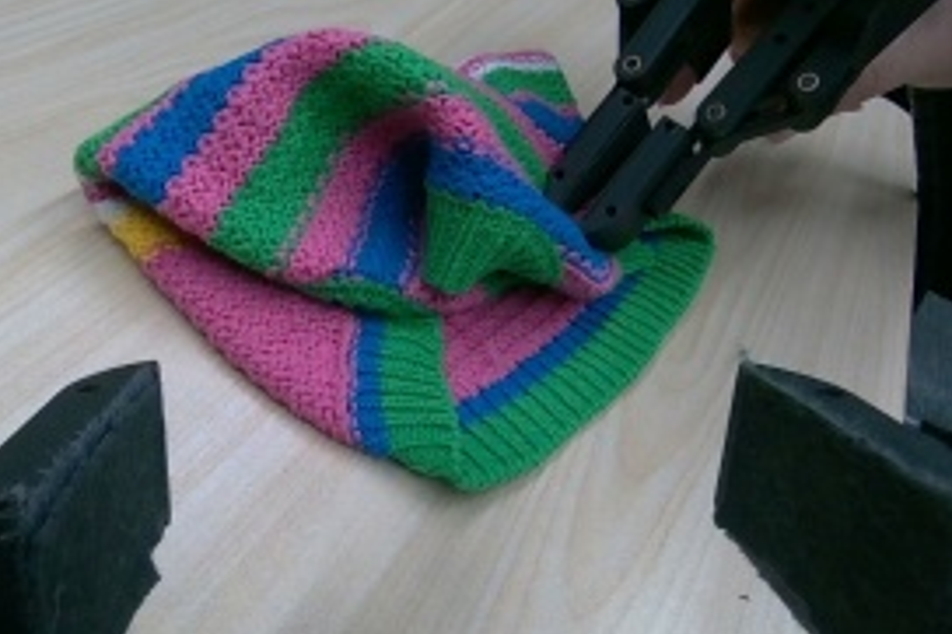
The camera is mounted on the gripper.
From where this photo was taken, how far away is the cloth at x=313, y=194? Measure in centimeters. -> roughly 18.3 centimeters
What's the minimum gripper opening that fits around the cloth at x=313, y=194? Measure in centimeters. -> roughly 12.2 centimeters
